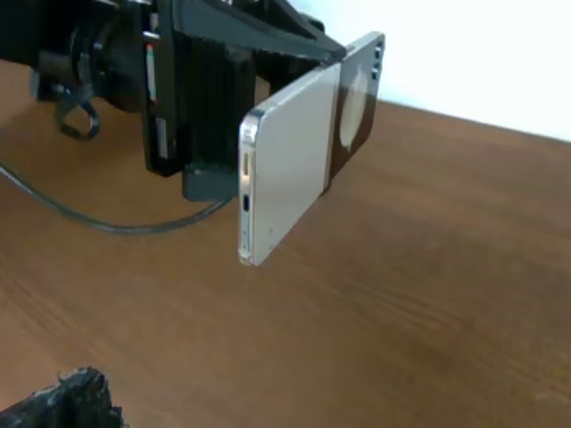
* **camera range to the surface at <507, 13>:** 0.434 m.
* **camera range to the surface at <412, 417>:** 0.355 m.
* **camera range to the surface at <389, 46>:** 0.560 m.
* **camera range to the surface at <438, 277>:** 0.428 m.
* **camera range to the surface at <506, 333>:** 0.371 m.
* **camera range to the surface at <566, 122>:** 0.464 m.
